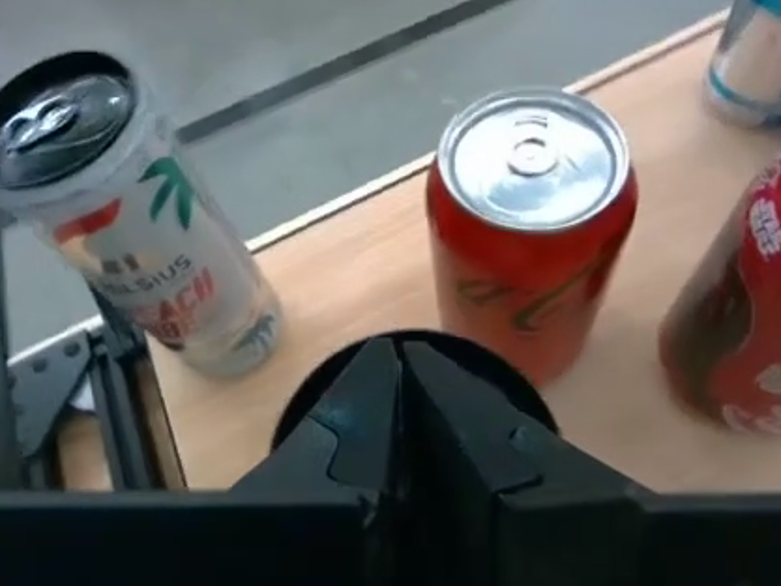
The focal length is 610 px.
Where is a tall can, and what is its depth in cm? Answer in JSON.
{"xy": [85, 169], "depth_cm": 16.8}
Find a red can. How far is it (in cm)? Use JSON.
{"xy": [530, 191], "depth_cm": 17.2}
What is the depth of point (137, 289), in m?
0.213
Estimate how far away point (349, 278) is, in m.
0.311
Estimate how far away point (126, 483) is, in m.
0.305
